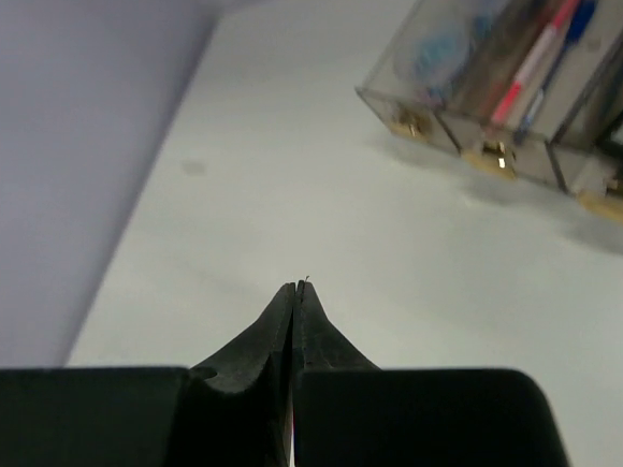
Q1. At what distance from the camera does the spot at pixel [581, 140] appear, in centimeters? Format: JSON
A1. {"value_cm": 26.3}

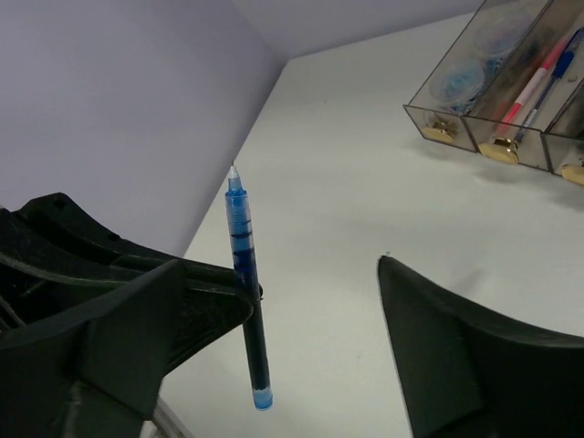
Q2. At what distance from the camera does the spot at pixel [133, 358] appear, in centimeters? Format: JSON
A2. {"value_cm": 10.3}

